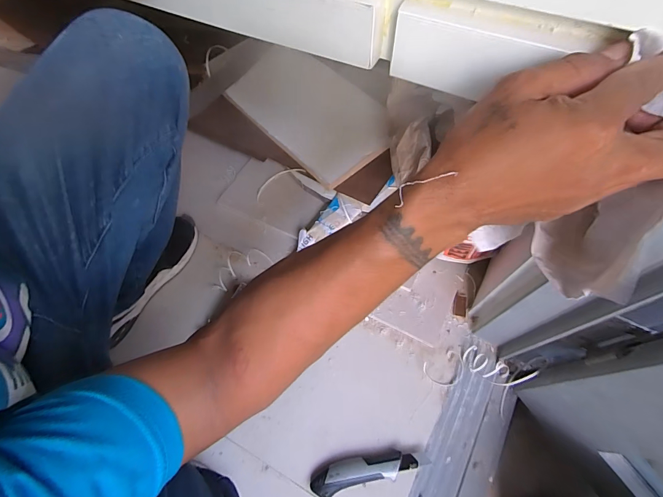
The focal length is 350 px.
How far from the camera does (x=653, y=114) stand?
0.211m

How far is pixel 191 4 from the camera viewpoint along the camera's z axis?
13.81 inches

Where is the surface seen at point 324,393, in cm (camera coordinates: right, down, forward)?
(-1.2, 23.8, 56.8)

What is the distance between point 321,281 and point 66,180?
0.965 ft

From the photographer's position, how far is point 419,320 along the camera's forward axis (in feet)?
1.969

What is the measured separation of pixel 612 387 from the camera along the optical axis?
37.1 cm

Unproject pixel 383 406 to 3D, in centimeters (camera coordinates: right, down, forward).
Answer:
(8.1, 25.0, 55.0)

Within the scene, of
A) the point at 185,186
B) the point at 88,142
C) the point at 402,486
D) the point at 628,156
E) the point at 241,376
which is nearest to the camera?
the point at 628,156

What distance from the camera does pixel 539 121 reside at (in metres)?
0.193

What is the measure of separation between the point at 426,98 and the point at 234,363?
0.435 meters

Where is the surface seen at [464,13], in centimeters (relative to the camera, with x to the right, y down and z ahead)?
(9.6, -17.0, 25.7)

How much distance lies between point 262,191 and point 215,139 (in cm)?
18.0

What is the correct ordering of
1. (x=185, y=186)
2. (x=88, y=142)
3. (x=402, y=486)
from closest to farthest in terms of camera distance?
1. (x=88, y=142)
2. (x=402, y=486)
3. (x=185, y=186)

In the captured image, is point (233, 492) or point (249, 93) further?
point (249, 93)

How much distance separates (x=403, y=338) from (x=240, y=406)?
0.380 m

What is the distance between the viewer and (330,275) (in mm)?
253

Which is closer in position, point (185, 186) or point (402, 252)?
point (402, 252)

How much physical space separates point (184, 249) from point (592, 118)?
2.146ft

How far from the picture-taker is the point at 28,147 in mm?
343

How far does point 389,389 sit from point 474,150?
1.492ft

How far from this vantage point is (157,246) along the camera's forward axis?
53.3 centimetres

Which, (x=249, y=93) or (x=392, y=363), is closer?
(x=392, y=363)

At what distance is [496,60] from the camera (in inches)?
9.98
